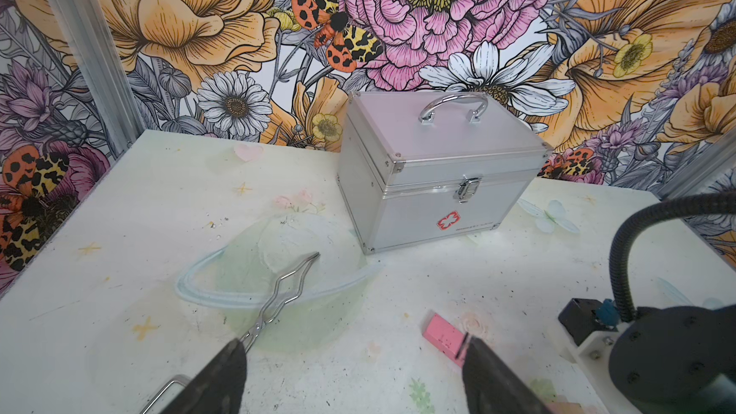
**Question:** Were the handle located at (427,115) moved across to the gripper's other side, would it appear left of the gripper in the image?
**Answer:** yes

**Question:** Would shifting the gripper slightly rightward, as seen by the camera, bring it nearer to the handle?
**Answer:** yes

